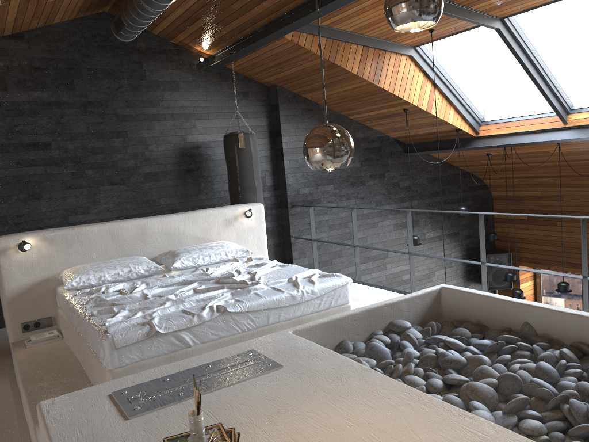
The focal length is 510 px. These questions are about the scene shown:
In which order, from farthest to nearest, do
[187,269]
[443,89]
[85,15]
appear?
[443,89] → [85,15] → [187,269]

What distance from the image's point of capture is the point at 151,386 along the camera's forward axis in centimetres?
227

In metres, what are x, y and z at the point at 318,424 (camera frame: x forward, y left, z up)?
(1.83, -0.09, -0.73)

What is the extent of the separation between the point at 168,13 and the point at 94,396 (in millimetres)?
4698

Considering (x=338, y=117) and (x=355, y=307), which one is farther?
(x=338, y=117)

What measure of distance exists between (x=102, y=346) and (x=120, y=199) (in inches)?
141

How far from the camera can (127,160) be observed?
628 centimetres

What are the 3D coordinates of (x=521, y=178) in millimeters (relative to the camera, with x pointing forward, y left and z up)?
(8973, -4002, 725)

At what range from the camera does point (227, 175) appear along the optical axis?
7054 millimetres

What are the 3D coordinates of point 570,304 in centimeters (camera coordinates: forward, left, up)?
(935, -506, -155)

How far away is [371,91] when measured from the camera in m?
6.62

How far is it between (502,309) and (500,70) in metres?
4.27

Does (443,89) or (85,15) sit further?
(443,89)

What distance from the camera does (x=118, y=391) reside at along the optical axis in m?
2.25

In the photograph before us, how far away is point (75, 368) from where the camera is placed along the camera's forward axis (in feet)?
11.9

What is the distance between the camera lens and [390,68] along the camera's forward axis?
650 cm

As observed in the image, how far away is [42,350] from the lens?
13.4 feet

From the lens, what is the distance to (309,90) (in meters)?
7.11

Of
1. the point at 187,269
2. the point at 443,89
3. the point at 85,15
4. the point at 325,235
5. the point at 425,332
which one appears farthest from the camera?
the point at 325,235

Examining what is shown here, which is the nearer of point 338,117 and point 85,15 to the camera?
point 85,15

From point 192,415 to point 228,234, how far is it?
375 cm

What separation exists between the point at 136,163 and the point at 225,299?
346 cm

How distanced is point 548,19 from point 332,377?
493 centimetres
